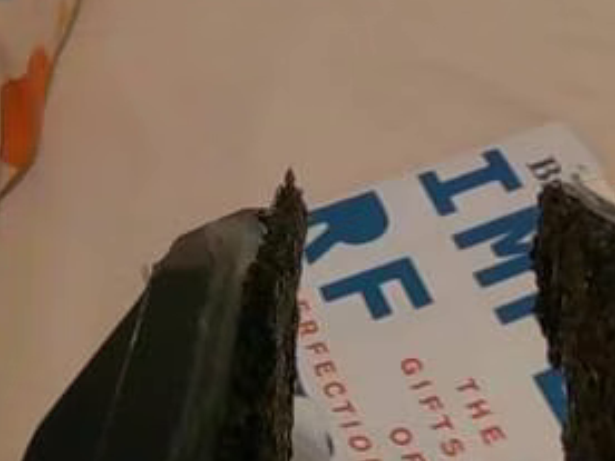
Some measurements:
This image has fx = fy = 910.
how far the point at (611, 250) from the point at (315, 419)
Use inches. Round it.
10
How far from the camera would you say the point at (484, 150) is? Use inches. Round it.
16
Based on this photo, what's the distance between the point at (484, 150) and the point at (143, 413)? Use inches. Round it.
14
